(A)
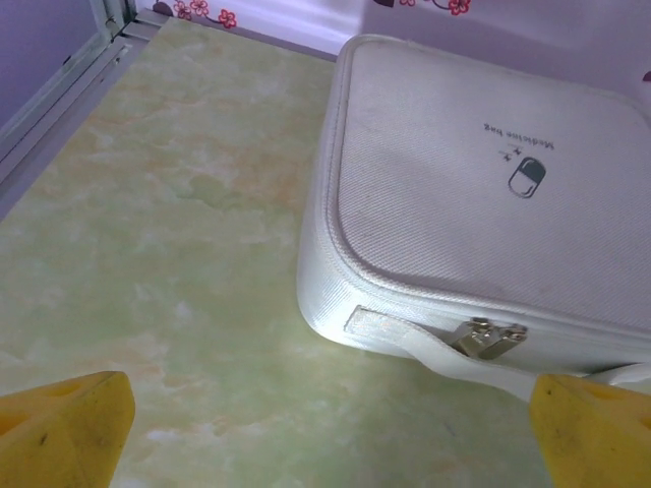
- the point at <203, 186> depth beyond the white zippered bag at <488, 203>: 7.7 cm
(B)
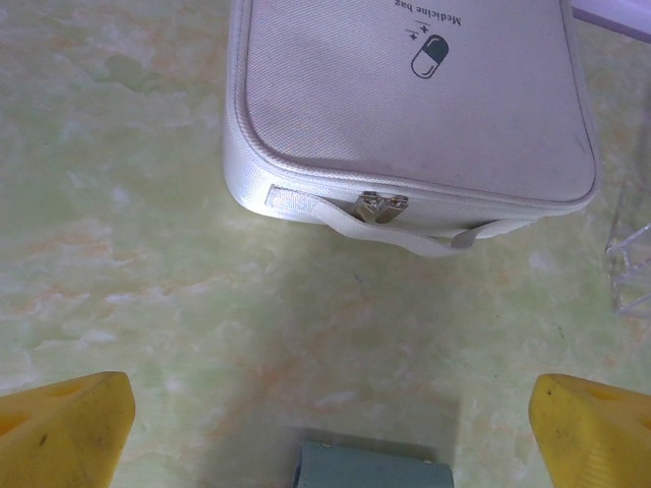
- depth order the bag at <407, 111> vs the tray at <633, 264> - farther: the tray
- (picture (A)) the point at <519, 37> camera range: 40.6 cm
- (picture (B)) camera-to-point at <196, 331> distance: 26.4 cm
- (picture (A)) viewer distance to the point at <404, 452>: 22.9 cm
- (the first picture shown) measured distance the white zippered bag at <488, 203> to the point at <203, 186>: 20.2 cm
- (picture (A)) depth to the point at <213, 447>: 21.1 cm
